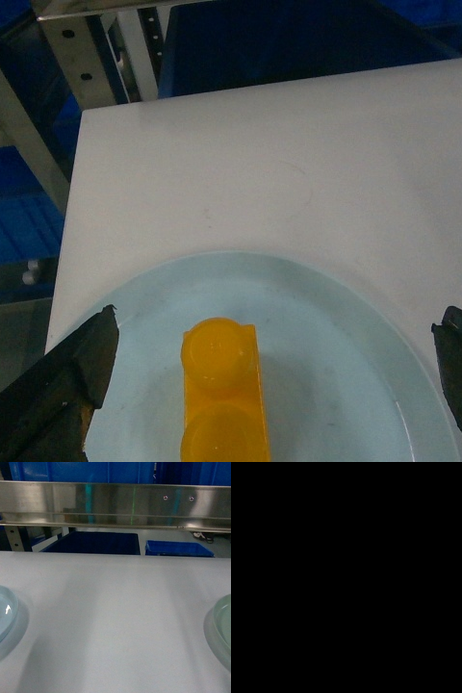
Can you measure the orange-yellow block at (224, 395) to the pale blue plate at (347, 386), in mm? 73 mm
the depth at the orange-yellow block at (224, 395), in mm? 137 mm
Could you estimate how far point (128, 412) is from the camera, in mm? 183 mm
